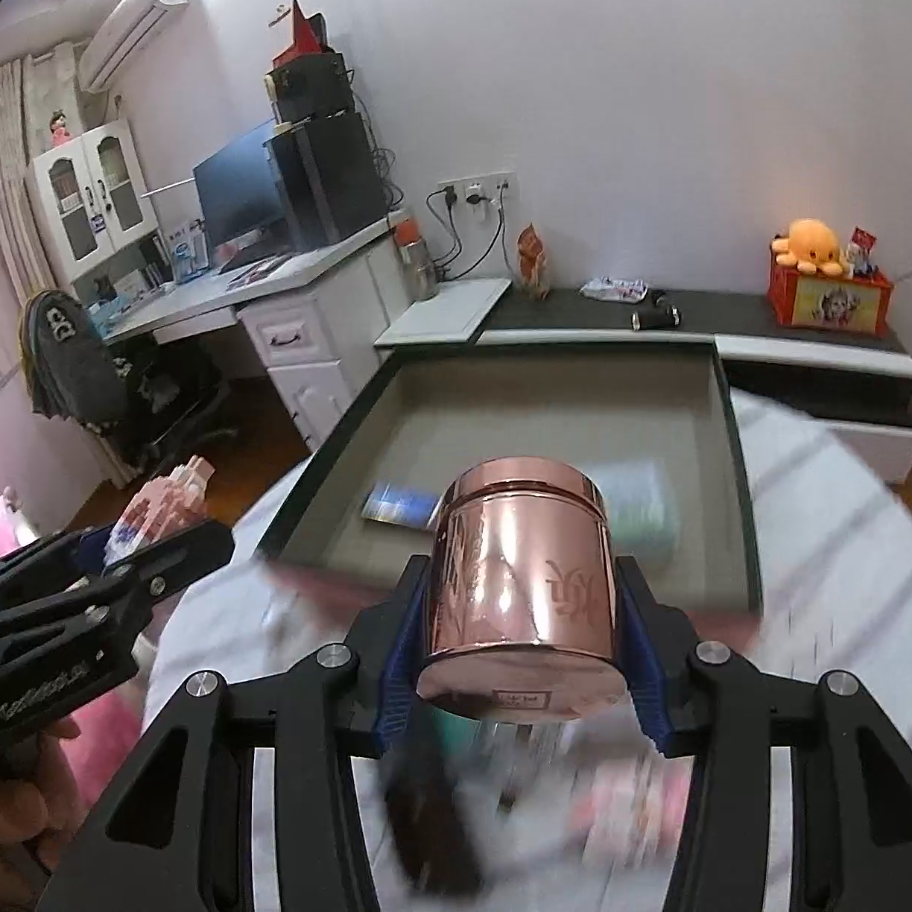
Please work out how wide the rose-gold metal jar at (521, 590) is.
4.2 centimeters
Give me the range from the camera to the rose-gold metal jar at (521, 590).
9.0 centimeters
